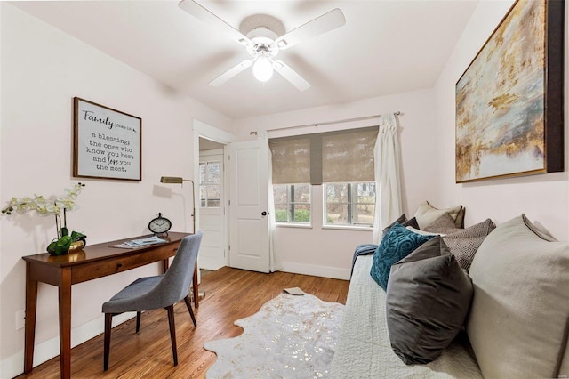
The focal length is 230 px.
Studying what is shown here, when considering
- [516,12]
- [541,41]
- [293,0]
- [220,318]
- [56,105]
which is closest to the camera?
[541,41]

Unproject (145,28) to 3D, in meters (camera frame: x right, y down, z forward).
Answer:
(-1.07, -1.24, 1.74)

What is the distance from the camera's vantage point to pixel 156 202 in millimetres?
2518

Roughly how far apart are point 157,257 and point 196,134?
5.65ft

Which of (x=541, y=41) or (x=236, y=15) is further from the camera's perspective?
(x=236, y=15)

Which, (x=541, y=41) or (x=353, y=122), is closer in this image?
(x=541, y=41)

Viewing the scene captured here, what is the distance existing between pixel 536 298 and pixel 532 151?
2.14ft

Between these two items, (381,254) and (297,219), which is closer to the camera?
(381,254)

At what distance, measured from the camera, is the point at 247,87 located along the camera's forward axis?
2.72m

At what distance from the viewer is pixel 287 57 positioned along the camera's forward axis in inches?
83.0

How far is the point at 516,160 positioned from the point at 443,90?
65.0 inches

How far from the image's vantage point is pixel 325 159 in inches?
130

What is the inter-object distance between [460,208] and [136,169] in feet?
9.77

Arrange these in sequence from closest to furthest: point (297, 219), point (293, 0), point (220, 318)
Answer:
point (293, 0), point (220, 318), point (297, 219)

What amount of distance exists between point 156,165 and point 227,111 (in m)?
1.48

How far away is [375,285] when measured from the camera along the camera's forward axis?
5.07 ft

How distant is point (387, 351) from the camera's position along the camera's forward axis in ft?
3.02

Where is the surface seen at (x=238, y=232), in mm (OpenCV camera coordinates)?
(-749, 705, 3701)

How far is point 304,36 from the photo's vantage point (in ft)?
5.03

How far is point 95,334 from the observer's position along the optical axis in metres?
1.96

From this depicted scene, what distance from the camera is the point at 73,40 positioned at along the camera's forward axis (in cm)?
185

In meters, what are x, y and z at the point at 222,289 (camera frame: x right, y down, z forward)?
(-0.79, 1.27, 2.88)

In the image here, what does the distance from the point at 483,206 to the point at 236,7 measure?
6.93 ft
